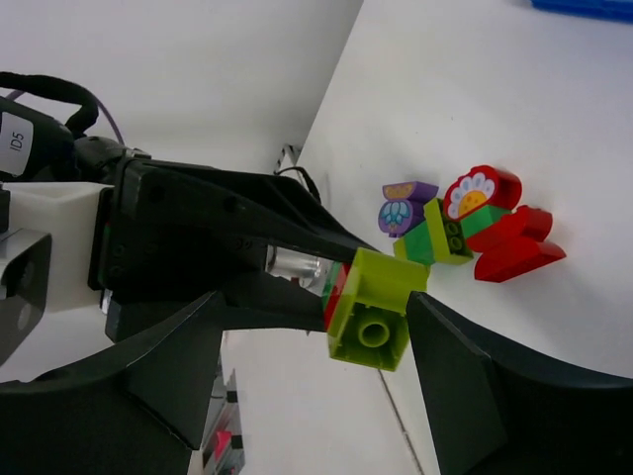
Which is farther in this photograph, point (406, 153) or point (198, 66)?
point (198, 66)

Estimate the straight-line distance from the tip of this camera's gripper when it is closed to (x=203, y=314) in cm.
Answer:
4.5

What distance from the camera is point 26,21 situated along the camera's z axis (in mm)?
637

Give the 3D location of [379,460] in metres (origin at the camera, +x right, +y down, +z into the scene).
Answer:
(0.064, 0.251, 0.443)

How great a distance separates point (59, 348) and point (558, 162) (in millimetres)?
1377

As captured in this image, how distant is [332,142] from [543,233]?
446mm

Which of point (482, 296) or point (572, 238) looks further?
point (482, 296)

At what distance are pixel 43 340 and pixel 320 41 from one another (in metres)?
1.139

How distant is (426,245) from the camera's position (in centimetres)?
38.9

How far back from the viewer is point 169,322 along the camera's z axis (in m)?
0.109

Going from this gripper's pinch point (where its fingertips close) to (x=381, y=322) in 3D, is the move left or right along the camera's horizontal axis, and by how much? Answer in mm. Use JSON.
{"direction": "right", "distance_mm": 27}

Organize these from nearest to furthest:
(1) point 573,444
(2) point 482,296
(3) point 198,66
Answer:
(1) point 573,444
(2) point 482,296
(3) point 198,66

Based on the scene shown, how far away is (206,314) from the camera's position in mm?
124

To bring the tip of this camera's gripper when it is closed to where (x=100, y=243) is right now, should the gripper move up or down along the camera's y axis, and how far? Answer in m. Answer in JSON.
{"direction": "up", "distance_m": 0.021}

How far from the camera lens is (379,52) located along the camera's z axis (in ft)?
1.925

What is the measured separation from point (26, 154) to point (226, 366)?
0.971 metres

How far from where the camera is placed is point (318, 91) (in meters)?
0.836

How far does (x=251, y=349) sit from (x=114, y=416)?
34.24 inches

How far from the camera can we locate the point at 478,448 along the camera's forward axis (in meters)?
0.085

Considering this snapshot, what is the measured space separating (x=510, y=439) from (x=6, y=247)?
0.533 ft

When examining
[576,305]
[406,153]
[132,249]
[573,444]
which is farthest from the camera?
[406,153]

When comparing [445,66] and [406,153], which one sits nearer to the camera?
[445,66]

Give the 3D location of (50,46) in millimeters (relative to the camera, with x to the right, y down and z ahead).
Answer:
(-473, -340, 667)

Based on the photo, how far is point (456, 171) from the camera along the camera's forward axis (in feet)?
1.342

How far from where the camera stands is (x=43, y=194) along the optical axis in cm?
15.5

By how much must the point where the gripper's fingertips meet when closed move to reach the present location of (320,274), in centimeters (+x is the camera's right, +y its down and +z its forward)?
(-0.2, 3.0, 47.0)

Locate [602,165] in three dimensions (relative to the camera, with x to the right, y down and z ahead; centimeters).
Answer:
(20.2, -5.5, 27.9)
